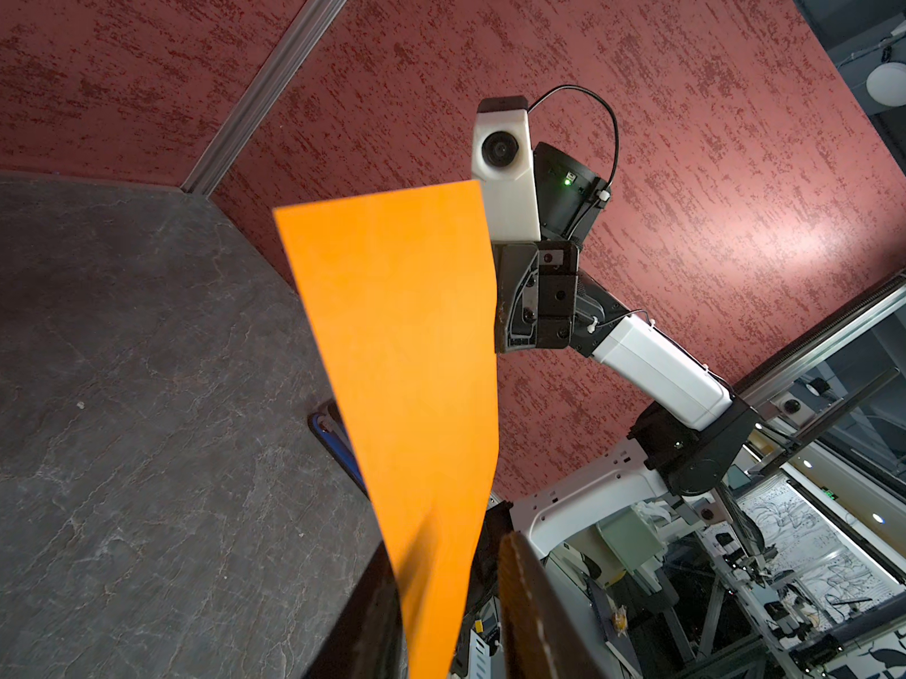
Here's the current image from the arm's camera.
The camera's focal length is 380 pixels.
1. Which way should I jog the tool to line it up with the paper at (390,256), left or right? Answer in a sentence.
To center on the paper at (390,256), the arm must translate left.
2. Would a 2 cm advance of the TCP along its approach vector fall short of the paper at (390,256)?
No
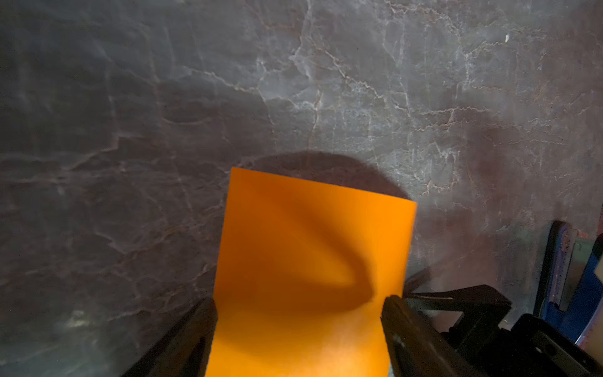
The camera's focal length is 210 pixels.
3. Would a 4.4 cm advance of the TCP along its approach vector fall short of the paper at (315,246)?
No
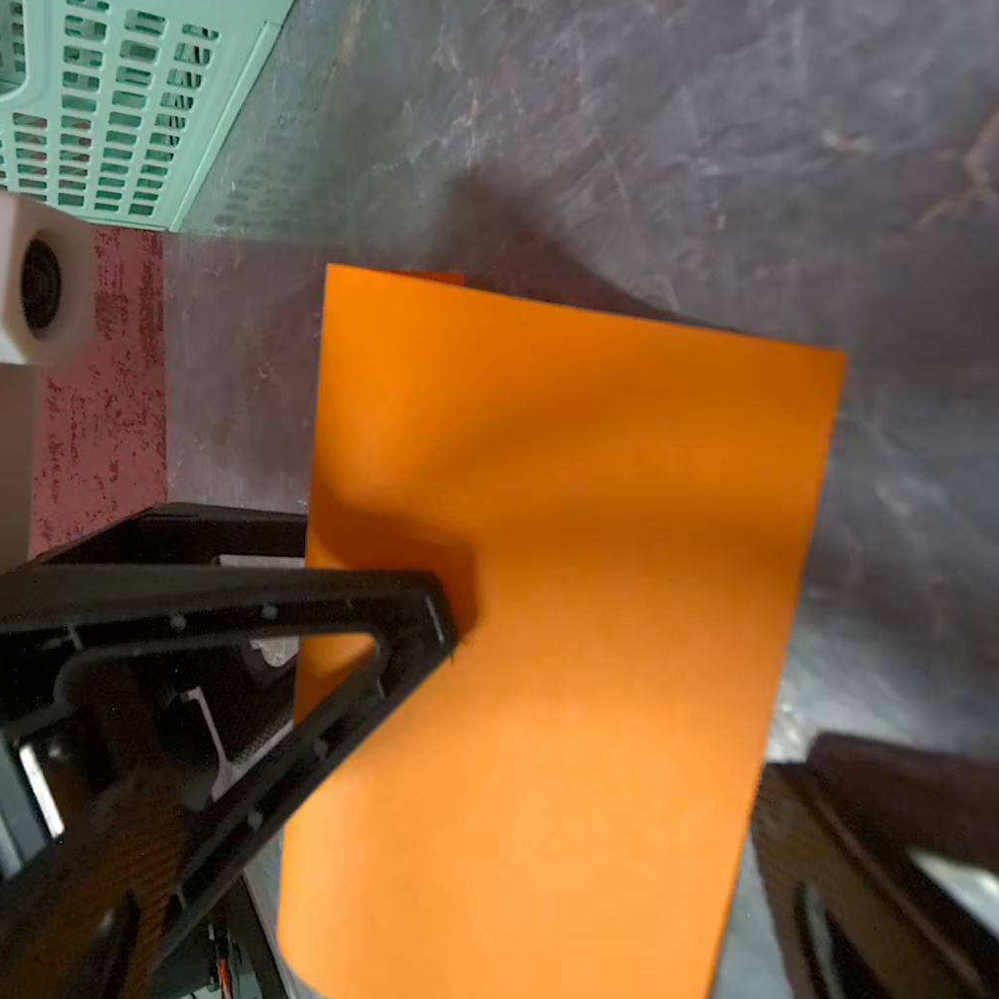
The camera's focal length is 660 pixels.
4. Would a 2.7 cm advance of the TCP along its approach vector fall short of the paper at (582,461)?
Yes
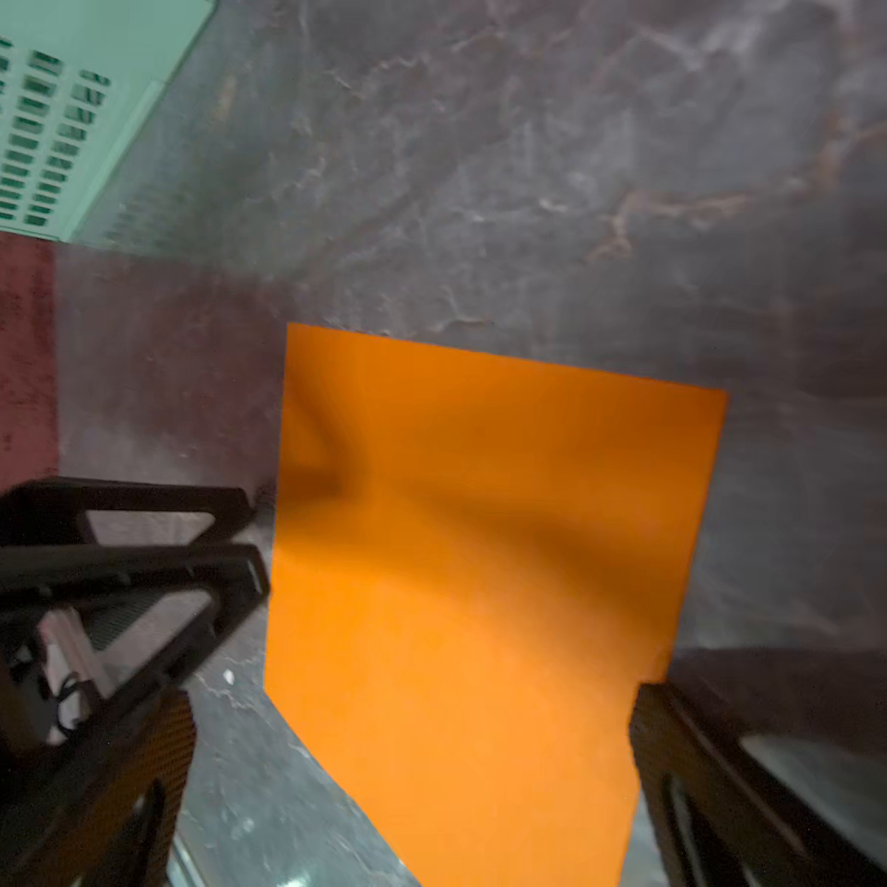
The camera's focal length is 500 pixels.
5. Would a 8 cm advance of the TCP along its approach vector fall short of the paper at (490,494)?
No
